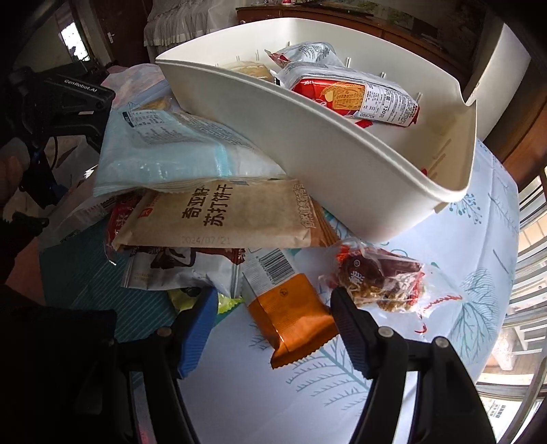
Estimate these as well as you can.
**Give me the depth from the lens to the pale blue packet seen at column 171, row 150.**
92 millimetres

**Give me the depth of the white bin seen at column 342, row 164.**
94 millimetres

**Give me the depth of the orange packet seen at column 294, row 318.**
110 millimetres

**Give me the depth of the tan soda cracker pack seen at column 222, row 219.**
109 millimetres

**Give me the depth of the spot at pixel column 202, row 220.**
107 millimetres

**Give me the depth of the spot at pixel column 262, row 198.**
122 millimetres

